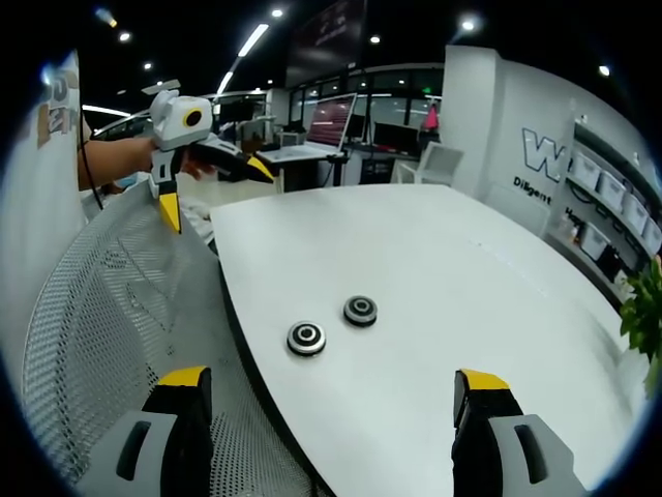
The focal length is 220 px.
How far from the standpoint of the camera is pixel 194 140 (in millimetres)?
213

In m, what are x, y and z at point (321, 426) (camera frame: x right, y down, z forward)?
(-0.011, 0.151, 0.163)

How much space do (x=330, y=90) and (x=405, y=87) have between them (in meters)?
1.691

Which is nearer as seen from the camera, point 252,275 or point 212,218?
point 252,275

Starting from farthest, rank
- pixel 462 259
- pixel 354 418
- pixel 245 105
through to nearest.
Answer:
1. pixel 245 105
2. pixel 462 259
3. pixel 354 418

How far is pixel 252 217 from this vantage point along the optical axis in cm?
48.3

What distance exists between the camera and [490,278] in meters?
0.385

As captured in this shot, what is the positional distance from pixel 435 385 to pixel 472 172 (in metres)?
2.179

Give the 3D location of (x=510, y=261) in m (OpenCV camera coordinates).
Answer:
(0.488, -0.004, 0.459)

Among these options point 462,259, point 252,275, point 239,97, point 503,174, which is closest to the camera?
point 252,275

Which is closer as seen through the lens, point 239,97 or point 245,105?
point 245,105

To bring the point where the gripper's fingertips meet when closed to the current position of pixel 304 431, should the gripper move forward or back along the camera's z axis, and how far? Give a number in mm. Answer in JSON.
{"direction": "forward", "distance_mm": 31}

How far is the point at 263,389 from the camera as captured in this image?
0.209 meters

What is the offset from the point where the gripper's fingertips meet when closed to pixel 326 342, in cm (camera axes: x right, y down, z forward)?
(-1.2, 2.7, 11.0)

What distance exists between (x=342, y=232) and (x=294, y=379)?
325 millimetres

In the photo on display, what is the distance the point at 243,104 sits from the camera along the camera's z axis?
8.101ft

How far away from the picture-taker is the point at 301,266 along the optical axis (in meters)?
0.355

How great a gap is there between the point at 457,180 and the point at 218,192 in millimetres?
2901

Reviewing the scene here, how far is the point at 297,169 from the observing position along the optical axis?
2430 mm

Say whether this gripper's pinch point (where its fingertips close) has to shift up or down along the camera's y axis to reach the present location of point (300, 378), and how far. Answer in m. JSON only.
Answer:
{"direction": "down", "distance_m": 0.057}

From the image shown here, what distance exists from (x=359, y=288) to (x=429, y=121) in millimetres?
2370

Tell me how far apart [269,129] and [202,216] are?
11.345 ft

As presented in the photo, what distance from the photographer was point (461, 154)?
1553mm

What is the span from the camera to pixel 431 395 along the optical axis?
191mm

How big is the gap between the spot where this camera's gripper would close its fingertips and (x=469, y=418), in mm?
84

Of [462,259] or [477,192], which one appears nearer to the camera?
[462,259]

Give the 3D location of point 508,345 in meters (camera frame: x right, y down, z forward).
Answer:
(0.272, 0.128, 0.242)
